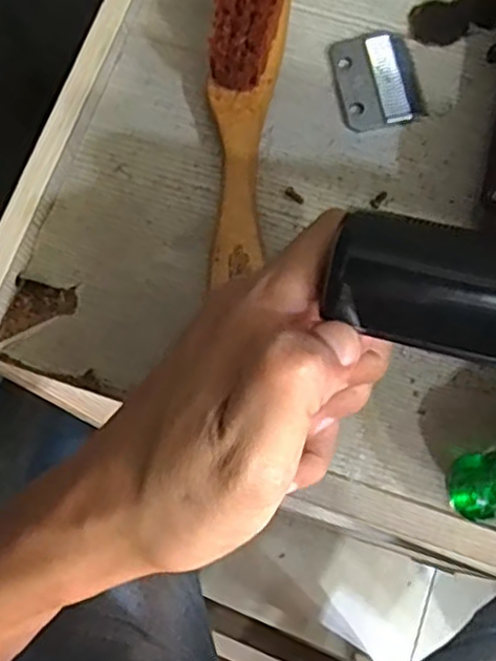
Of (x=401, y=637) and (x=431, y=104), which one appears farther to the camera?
(x=401, y=637)

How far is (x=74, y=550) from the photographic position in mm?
230

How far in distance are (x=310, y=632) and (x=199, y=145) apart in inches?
37.78

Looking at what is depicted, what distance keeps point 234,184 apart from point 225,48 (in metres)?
0.06

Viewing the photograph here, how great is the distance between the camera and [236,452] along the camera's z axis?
195 millimetres

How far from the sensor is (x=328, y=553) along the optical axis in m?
1.14

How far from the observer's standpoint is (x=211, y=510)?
20.4 centimetres

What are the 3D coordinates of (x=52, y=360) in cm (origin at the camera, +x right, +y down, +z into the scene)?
(-8.3, 1.3, 31.0)

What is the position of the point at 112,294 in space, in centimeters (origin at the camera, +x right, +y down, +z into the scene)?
(-5.9, -1.6, 31.9)

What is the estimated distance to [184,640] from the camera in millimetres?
582

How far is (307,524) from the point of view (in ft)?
3.75

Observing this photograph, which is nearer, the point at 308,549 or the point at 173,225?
the point at 173,225

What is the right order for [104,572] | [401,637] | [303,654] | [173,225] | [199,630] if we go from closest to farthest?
[104,572] → [173,225] → [199,630] → [303,654] → [401,637]

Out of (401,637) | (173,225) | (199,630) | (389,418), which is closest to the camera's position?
(389,418)

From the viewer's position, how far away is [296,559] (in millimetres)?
1132

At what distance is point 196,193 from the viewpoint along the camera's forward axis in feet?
1.08

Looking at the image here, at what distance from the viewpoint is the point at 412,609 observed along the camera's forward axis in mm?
1104

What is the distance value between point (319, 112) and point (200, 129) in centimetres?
5.5

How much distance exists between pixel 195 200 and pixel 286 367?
0.535 ft

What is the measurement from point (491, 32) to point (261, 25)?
0.371 ft

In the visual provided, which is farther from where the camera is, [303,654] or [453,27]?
[303,654]

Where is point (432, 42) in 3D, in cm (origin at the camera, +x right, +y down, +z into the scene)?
(8.7, -13.5, 33.9)
